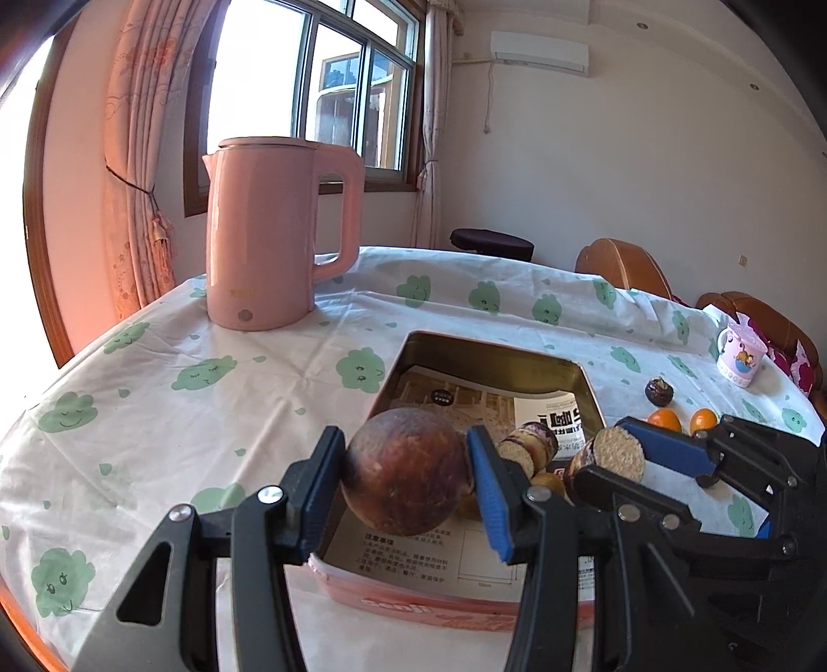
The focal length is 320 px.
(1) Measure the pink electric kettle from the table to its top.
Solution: 19.7 cm
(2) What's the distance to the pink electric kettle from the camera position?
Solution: 30.7 cm
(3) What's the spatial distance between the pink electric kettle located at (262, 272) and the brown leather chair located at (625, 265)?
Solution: 147.2 cm
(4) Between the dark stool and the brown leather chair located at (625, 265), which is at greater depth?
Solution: the dark stool
